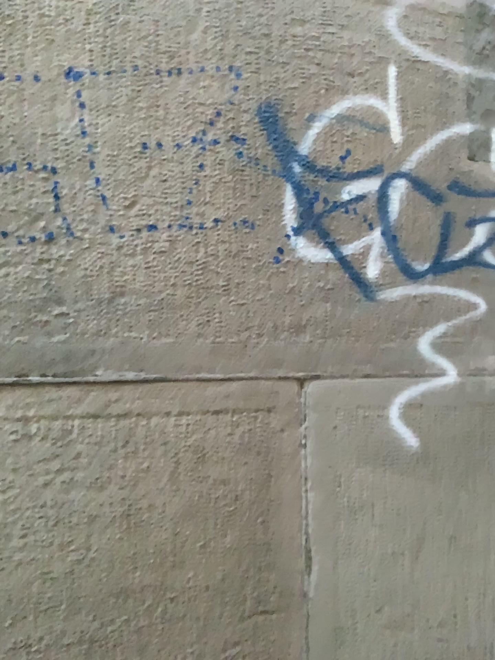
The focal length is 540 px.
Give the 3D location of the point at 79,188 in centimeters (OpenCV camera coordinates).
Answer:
(-32, -26, 104)

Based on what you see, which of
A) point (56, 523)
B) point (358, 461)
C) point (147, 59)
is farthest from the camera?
point (358, 461)

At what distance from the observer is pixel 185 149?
1.10 metres

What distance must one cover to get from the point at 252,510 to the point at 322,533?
0.53 feet

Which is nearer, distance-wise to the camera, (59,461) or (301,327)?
(59,461)

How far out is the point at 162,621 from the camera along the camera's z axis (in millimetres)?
1053

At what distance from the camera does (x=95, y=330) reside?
3.43 ft

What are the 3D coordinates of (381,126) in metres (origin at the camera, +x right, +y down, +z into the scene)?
(0.30, -0.44, 1.21)

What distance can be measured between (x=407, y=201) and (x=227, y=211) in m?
0.42

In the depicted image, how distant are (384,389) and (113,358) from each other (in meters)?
0.58

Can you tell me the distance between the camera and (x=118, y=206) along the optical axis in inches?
41.8

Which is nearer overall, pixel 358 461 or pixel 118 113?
pixel 118 113

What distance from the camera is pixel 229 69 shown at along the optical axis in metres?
1.13

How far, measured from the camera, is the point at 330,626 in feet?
3.77

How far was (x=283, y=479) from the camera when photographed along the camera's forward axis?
3.69 ft

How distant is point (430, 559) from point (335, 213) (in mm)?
790

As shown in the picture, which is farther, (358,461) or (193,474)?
(358,461)

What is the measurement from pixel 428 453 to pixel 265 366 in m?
0.42

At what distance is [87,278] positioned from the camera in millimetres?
1041

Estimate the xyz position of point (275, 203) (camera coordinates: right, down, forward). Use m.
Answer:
(0.06, -0.25, 1.14)

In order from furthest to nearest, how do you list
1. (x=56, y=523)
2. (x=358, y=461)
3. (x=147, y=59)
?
1. (x=358, y=461)
2. (x=147, y=59)
3. (x=56, y=523)

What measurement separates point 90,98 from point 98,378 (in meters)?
0.54

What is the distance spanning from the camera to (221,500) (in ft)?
3.57
